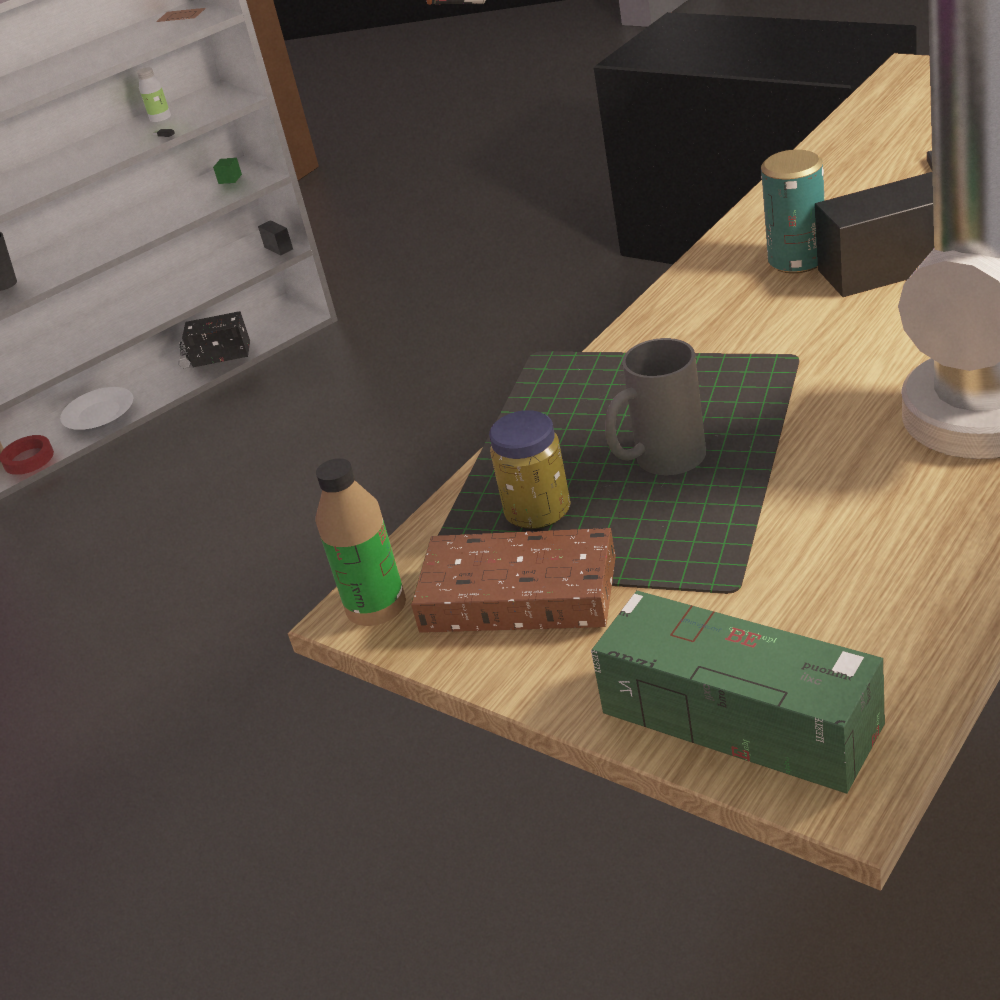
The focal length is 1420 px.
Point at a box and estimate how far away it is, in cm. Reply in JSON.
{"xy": [875, 234], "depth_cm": 149.7}
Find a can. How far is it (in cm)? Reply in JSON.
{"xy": [792, 208], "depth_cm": 153.9}
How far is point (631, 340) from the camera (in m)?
1.54
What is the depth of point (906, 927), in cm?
167.9
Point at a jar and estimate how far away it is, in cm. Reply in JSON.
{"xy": [529, 469], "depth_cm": 125.8}
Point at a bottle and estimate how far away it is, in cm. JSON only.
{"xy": [357, 547], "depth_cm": 119.2}
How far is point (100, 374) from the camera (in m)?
3.03
